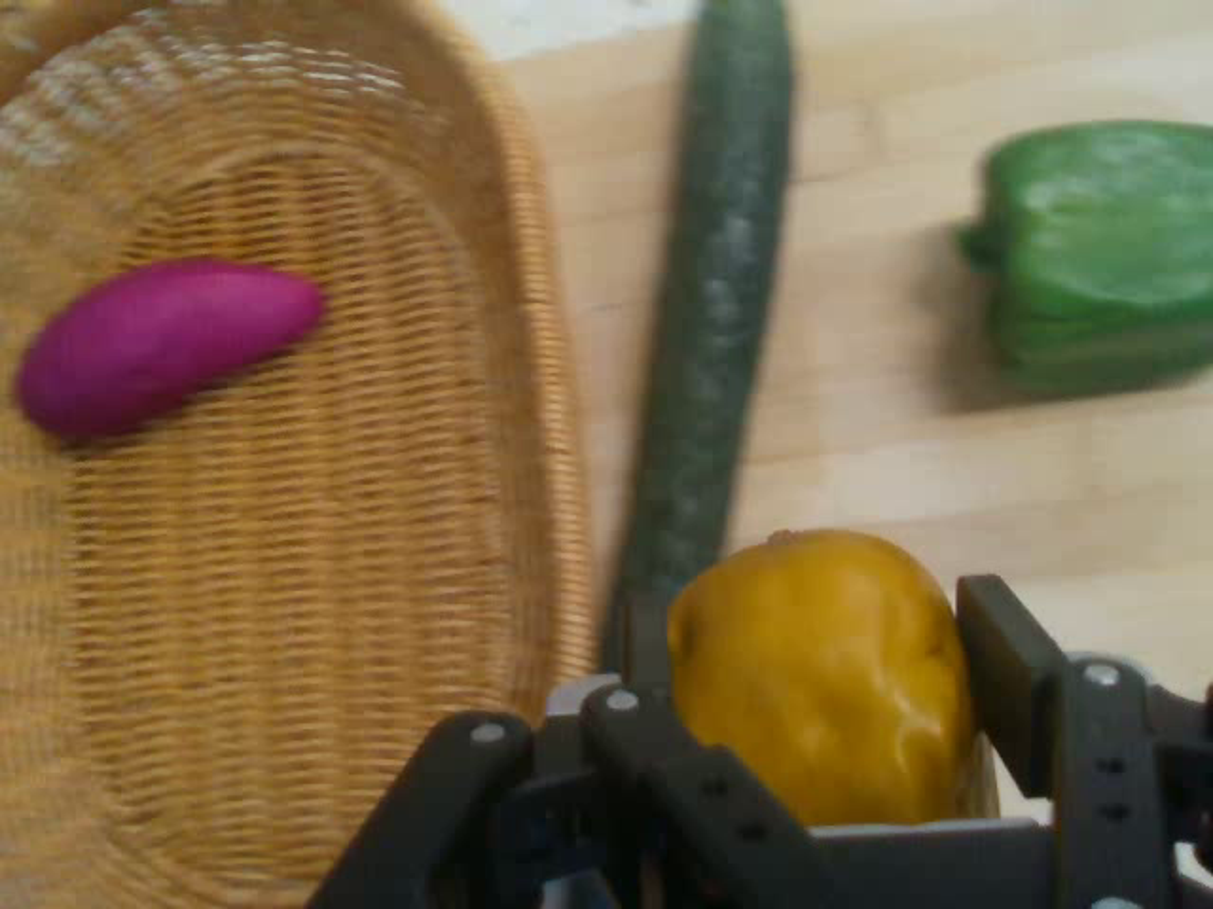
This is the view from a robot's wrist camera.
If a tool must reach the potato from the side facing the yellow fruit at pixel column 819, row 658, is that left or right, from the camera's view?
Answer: right
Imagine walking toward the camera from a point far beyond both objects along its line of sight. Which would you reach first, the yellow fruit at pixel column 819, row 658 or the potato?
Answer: the potato
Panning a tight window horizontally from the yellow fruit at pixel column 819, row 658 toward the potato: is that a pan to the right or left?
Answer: left
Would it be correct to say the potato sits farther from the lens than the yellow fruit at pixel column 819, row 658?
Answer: yes
